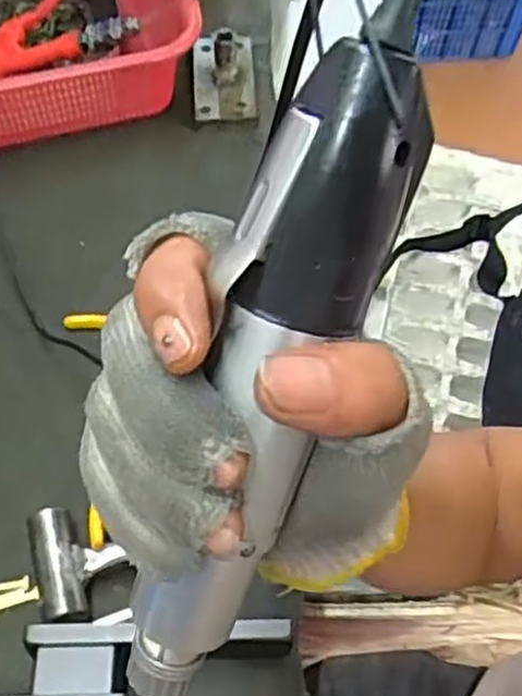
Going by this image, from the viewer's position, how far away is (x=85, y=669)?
17.57 inches

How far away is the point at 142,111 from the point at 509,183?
1.440ft

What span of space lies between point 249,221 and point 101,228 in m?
0.535

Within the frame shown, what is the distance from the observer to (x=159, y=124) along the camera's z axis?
786mm

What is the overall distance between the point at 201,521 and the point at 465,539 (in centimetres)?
26.4

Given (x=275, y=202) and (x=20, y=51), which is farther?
(x=20, y=51)

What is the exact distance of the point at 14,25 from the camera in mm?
787

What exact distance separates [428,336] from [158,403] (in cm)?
63.5

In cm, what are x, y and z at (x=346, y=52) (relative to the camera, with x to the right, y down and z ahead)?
(1.9, -6.6, 18.6)

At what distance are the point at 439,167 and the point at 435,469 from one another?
60.5 centimetres

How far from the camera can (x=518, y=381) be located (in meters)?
0.733

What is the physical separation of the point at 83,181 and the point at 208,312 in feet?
1.898

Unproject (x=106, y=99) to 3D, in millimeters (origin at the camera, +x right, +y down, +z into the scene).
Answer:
(-142, -224, 734)

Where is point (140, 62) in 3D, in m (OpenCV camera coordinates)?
(-0.107, -0.247, 0.709)

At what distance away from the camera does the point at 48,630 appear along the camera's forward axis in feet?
1.536

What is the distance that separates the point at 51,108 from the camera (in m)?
0.718

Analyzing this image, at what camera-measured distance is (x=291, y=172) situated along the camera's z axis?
0.625 ft

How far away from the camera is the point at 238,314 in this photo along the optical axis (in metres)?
0.203

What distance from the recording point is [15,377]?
605mm
